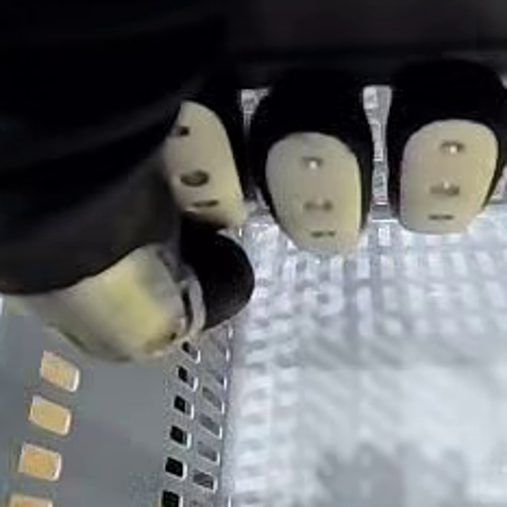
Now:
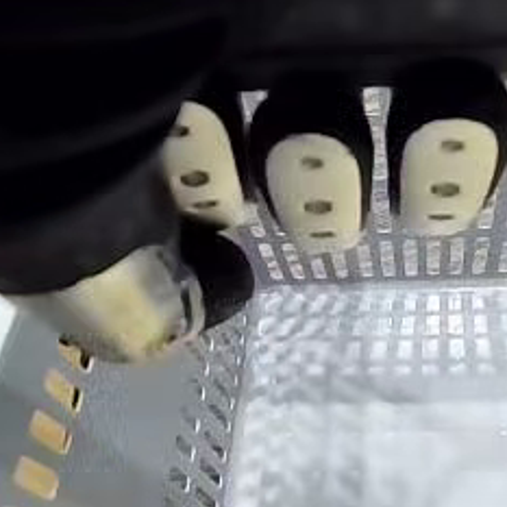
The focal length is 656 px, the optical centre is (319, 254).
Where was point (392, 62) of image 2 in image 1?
on the gripper
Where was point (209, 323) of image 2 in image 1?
on the gripper
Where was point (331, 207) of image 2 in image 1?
on the gripper
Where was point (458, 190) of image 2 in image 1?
on the gripper
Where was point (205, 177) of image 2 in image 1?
on the gripper
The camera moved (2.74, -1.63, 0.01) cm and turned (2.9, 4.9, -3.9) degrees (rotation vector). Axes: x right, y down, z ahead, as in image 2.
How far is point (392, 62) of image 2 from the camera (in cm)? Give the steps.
Same point in image 1: it moves with the camera, so can't triangulate
Estimated depth ≈ 7.8 cm
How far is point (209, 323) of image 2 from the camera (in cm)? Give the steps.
Same point in image 1: it moves with the camera, so can't triangulate
Estimated depth ≈ 10.5 cm
